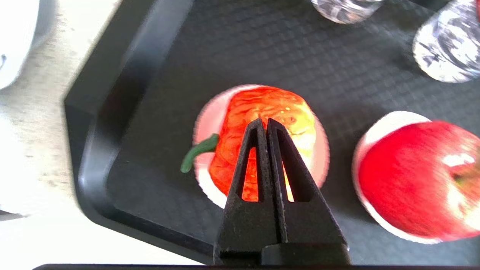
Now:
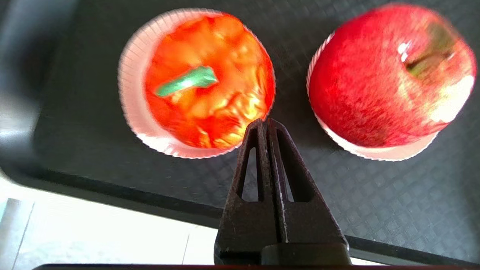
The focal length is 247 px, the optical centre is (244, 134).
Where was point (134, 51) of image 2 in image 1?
[211, 115]
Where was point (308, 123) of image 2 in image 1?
[349, 195]
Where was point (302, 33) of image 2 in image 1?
[351, 115]
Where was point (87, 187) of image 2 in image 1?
[151, 231]
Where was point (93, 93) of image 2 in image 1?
[166, 144]
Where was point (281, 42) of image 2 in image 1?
[333, 120]
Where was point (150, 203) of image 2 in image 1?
[206, 253]
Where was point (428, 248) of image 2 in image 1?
out of view
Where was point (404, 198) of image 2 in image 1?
out of view
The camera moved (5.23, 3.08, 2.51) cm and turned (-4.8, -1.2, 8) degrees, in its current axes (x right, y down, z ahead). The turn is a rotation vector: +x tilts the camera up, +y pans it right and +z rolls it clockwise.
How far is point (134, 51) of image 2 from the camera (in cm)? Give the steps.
Match in image 1: (211, 115)
Lens distortion: small
With the camera's turn undone = (211, 115) rotated by (4.8, 1.2, -8) degrees = (212, 99)
Disparity in x = 212 - 134 = 78 px
Pixels from centre = 212 - 244 = -32 px
Depth = (focal length × move right - pixels from centre × move ahead) / disparity = (247 × 5.23 - (-32) × 2.51) / 78 = (1291.81 - (-80.32)) / 78 = 1372.13 / 78 = 17.6 cm
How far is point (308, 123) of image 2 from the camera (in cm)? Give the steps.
Match in image 1: (349, 195)
Lens distortion: small
With the camera's turn undone = (349, 195) rotated by (4.8, 1.2, -8) degrees = (360, 159)
Disparity in x = 360 - 308 = 52 px
Pixels from centre = 360 - 244 = 116 px
Depth = (focal length × move right - pixels from centre × move ahead) / disparity = (247 × 5.23 - 116 × 2.51) / 52 = (1291.81 - 291.16) / 52 = 1000.65 / 52 = 19.2 cm
